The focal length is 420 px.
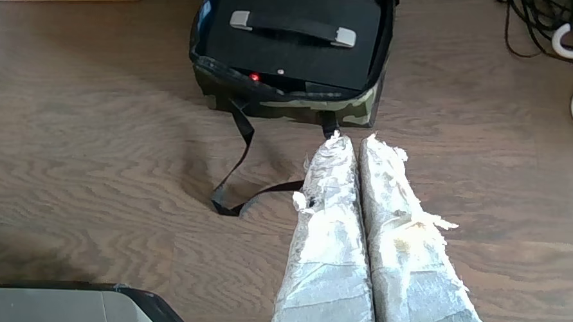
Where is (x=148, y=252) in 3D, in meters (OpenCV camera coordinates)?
(-0.232, 0.155, 0.707)

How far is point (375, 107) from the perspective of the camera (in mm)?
699

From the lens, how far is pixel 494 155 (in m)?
0.70

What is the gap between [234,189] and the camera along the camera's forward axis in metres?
0.73

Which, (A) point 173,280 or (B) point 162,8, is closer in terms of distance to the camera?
(A) point 173,280

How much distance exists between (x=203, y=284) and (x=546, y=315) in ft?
1.84

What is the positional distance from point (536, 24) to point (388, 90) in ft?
1.07

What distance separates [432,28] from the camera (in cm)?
79.6

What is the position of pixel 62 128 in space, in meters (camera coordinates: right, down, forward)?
(-0.416, -0.060, 0.797)

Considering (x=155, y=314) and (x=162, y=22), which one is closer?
(x=155, y=314)

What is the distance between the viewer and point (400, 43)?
79.0cm

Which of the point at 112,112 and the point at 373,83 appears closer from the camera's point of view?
the point at 373,83

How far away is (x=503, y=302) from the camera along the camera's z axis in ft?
2.06

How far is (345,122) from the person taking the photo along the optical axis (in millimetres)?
713

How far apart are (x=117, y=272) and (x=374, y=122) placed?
51.3 cm

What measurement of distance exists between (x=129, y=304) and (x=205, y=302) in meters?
0.26

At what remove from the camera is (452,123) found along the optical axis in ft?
2.39

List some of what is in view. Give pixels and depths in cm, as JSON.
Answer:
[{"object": "case", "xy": [292, 40], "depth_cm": 64.5}, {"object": "loose black strap", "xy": [241, 155], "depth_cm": 74.8}, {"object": "bag", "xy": [292, 109], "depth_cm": 65.3}]
